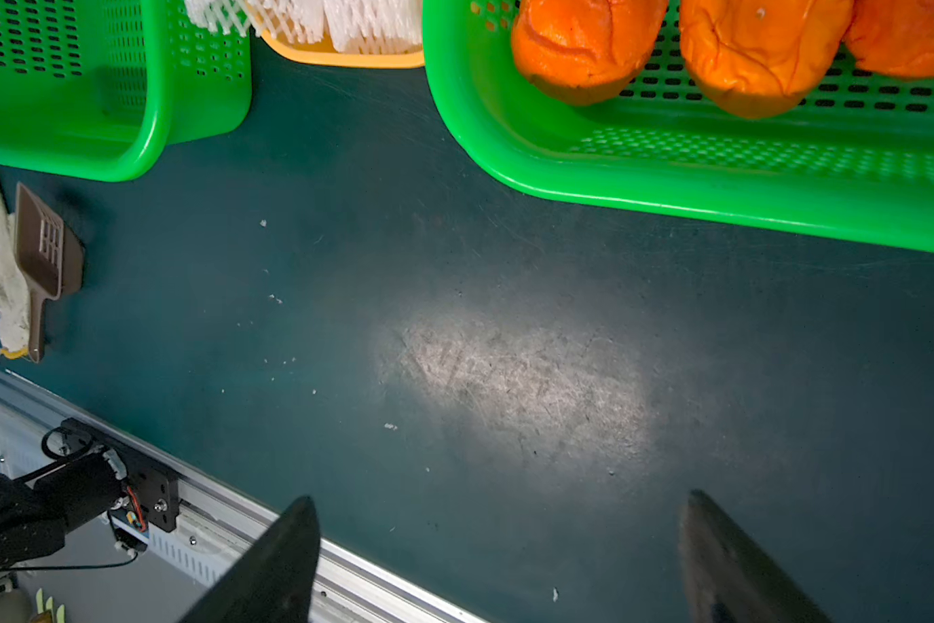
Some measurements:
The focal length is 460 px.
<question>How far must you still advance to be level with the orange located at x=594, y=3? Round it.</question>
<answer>The axial distance from the jaws to the orange located at x=594, y=3 is 16 cm.</answer>
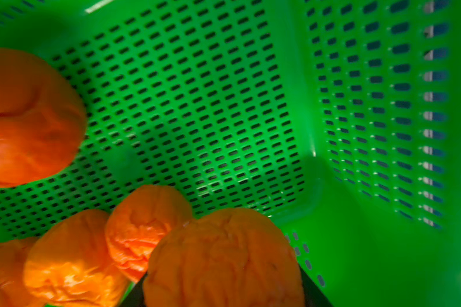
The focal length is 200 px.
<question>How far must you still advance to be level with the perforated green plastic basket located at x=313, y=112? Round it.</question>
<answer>The axial distance from the jaws to the perforated green plastic basket located at x=313, y=112 is 9 cm.</answer>
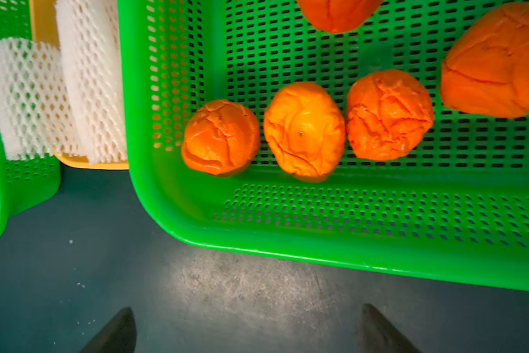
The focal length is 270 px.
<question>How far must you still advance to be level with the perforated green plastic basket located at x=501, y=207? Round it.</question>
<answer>The axial distance from the jaws to the perforated green plastic basket located at x=501, y=207 is 10 cm.</answer>
